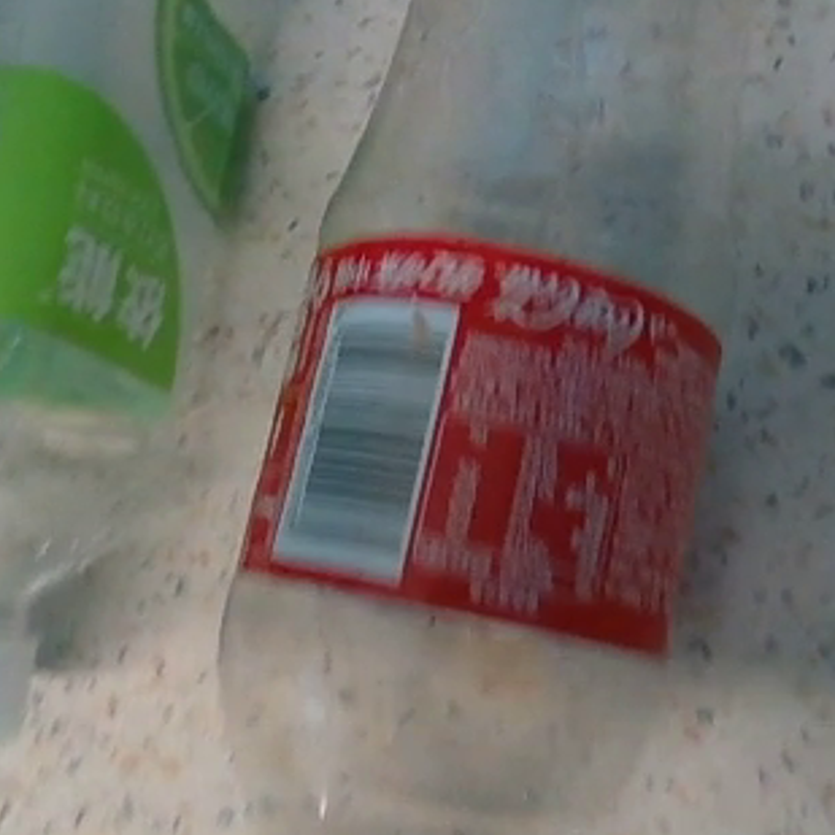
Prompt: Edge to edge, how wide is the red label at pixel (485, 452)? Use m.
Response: Roughly 0.056 m.

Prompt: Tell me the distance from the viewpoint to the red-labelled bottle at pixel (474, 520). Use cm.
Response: Roughly 12.5 cm.

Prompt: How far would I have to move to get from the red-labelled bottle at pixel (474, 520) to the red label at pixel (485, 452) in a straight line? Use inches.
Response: Roughly 0.3 in.

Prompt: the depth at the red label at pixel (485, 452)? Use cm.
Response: Roughly 12.6 cm.

